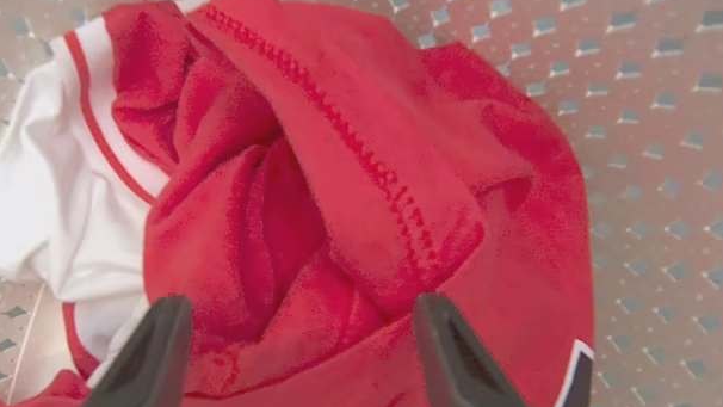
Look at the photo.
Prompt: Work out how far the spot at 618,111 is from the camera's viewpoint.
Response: 15.5 centimeters

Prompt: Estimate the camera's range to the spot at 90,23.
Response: 18.4 centimeters

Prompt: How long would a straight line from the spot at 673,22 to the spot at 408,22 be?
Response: 7.0 centimeters

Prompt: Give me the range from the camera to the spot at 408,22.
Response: 17.5 centimeters

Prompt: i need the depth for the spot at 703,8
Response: 12.3 centimeters

